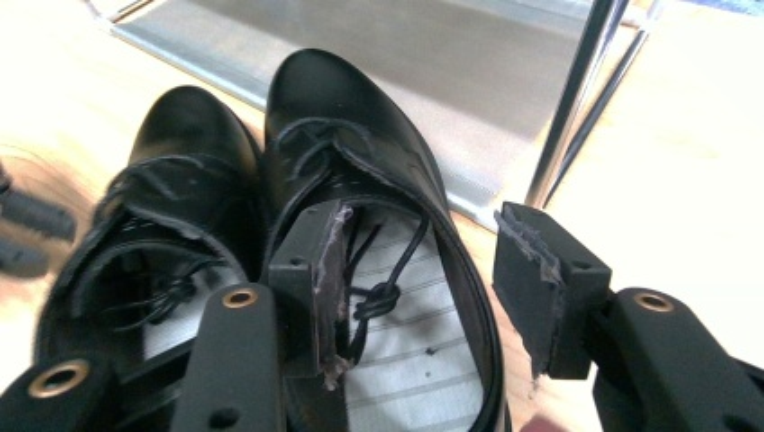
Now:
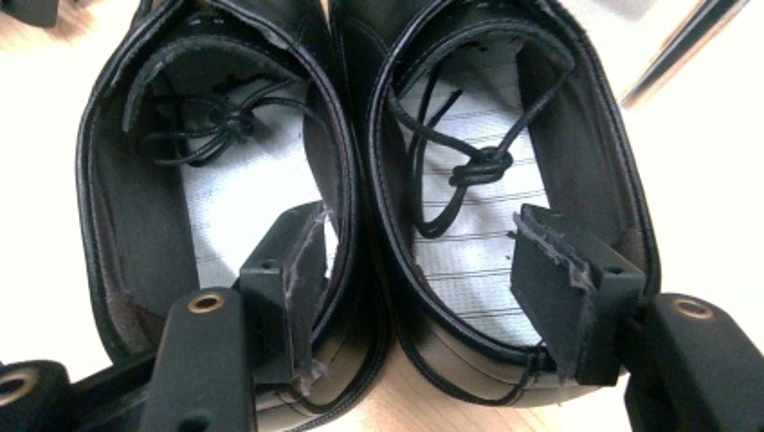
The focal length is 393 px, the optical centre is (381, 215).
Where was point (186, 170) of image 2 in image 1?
[148, 328]
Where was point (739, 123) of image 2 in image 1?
[638, 212]
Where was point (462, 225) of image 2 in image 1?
[385, 349]
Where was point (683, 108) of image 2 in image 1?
[588, 206]
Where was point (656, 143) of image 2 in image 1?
hidden
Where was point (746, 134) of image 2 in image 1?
[646, 221]
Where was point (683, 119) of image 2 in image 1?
[590, 216]
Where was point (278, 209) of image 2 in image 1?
hidden
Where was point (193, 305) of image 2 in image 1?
on the gripper
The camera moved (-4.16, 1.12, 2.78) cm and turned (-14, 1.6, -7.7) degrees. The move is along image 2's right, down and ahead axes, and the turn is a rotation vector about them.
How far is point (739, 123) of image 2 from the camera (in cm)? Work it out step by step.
Same point in image 1: (638, 212)
Lens distortion: small
Corrected for the turn = (638, 212) rotated by (14, -1.6, 7.7) degrees = (632, 150)
Shift in x = 632 - 739 = -107 px
Pixels from centre = 632 - 381 = 251 px
Depth = (focal length · move right - pixels from centre · move ahead) / shift = (393 · (-4.16) - 251 · 2.78) / (-107) = (-1634.88 - 697.78) / (-107) = -2332.66 / (-107) = 21.8 cm
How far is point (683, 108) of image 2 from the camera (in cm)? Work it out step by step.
Same point in image 1: (588, 206)
Lens distortion: small
Corrected for the turn = (588, 206) rotated by (14, -1.6, 7.7) degrees = (585, 137)
Shift in x = 585 - 683 = -98 px
Pixels from centre = 585 - 381 = 204 px
Depth = (focal length · move right - pixels from centre · move ahead) / shift = (393 · (-4.16) - 204 · 2.78) / (-98) = (-1634.88 - 567.12) / (-98) = -2202 / (-98) = 22.5 cm
